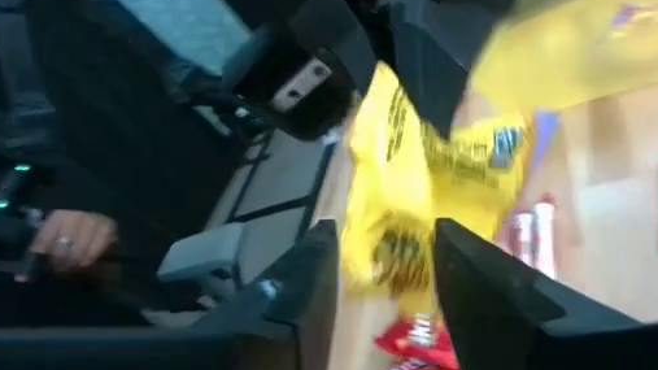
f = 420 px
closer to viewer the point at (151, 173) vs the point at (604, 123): the point at (604, 123)
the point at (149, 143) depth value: 2.4 meters
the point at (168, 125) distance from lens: 2.6 meters
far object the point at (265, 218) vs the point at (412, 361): the point at (265, 218)
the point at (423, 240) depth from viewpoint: 0.1 meters
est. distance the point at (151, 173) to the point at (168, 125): 0.4 meters
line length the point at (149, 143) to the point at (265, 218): 0.8 meters
